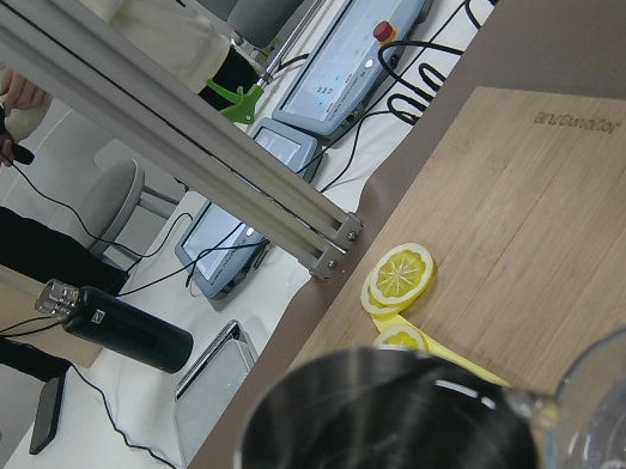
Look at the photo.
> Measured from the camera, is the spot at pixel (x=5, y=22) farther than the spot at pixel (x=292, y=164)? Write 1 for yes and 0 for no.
0
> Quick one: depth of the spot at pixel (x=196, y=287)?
960 mm.
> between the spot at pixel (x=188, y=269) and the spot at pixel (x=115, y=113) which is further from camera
The spot at pixel (x=188, y=269).
